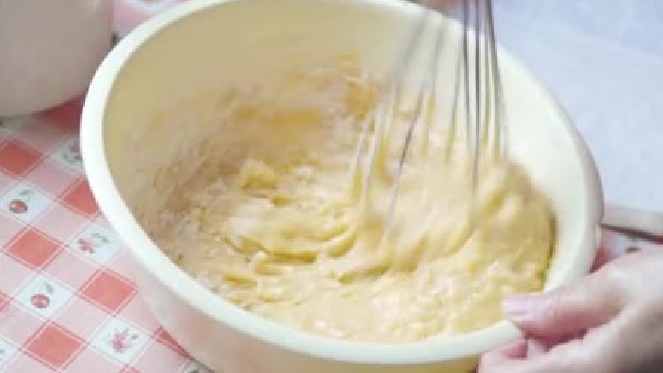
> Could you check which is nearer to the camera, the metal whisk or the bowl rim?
bowl rim
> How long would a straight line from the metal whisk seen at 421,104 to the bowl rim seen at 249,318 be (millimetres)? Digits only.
202
